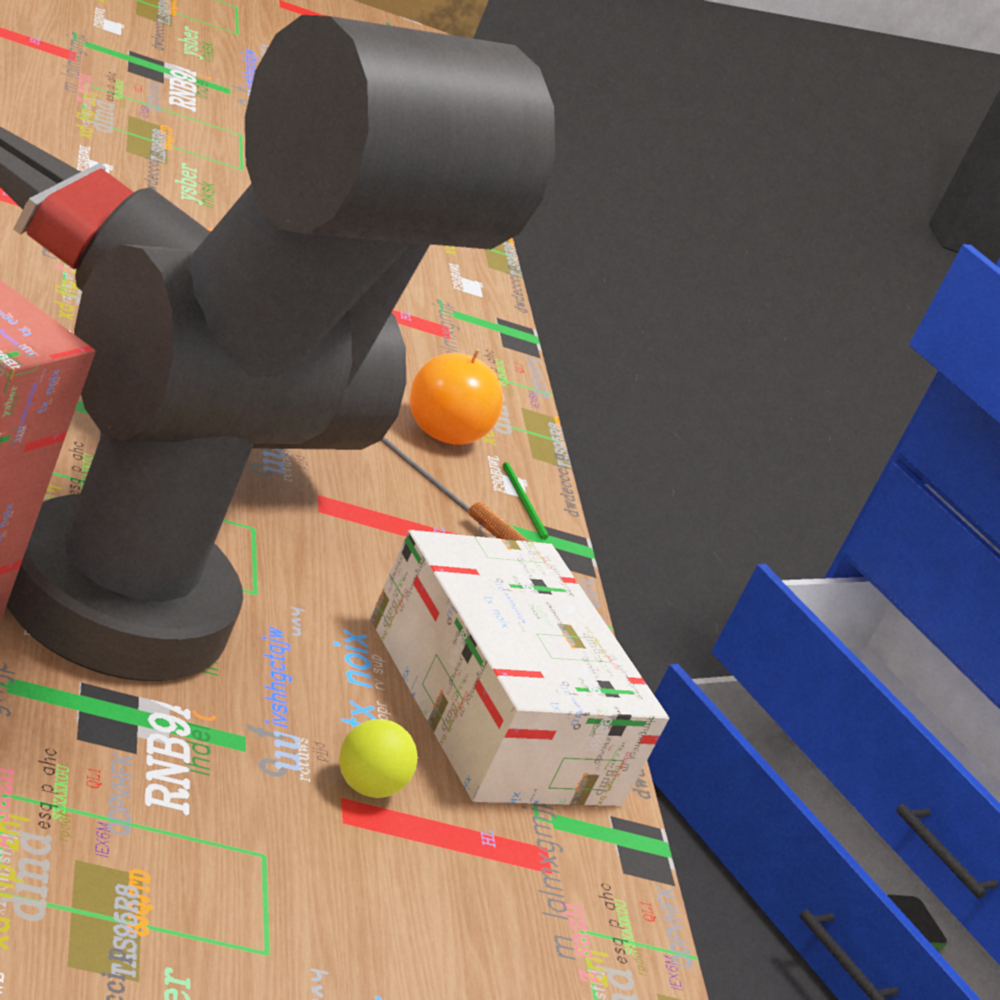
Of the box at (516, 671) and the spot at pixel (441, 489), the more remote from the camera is the spot at pixel (441, 489).
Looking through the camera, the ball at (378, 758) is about 1.18 m away.
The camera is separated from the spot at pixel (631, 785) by 1.28 m.
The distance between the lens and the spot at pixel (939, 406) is 2.39 m.
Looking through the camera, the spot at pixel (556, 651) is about 1.27 m away.
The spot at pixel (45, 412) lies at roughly 1.13 m from the camera.
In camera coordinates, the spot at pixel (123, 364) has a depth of 1.14 m.
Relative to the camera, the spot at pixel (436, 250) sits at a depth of 1.84 m.
